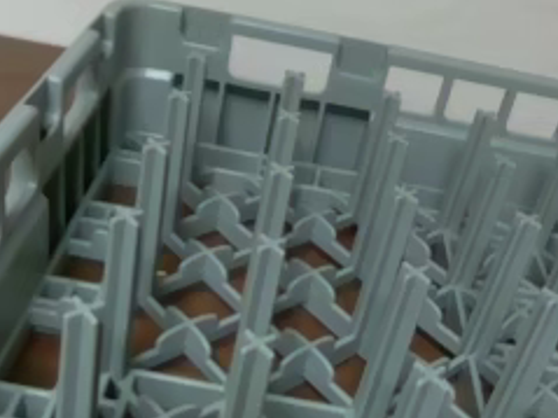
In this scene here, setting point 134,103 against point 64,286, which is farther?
point 134,103

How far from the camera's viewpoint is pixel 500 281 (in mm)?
342

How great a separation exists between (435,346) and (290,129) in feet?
0.42

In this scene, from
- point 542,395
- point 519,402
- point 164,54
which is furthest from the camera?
point 164,54

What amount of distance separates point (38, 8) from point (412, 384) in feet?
1.54

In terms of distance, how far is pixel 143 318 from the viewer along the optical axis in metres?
0.35

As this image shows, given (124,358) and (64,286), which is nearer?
(124,358)

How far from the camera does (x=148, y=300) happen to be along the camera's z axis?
0.35 metres

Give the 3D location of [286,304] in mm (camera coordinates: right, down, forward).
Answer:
(3, 46, 370)

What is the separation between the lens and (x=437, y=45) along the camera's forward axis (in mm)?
581

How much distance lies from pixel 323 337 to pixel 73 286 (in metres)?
0.12

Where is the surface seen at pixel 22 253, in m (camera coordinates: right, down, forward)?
(-0.104, 0.018, 0.310)

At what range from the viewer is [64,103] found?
1.122ft

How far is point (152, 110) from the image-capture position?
46.1cm

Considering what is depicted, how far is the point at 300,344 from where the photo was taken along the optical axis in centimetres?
33.5

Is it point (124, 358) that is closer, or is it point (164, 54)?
point (124, 358)

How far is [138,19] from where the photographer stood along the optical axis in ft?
1.42

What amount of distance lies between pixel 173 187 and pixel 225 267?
4.8cm

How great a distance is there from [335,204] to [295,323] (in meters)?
0.10

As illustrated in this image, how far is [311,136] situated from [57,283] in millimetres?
187

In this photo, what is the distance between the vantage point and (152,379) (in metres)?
0.31

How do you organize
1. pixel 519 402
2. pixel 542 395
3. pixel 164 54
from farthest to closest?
1. pixel 164 54
2. pixel 542 395
3. pixel 519 402

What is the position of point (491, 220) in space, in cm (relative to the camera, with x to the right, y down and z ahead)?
(10.9, 0.6, 39.0)
